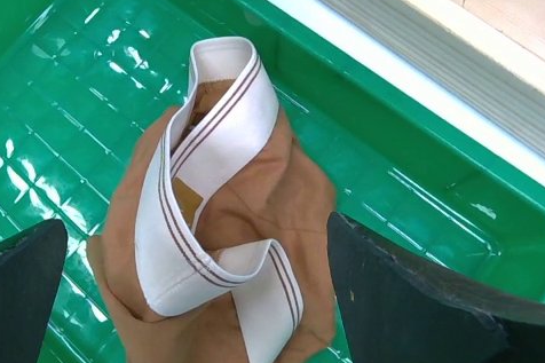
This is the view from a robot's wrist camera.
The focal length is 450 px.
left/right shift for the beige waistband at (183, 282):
Left 6 mm
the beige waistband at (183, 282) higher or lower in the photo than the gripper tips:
Lower
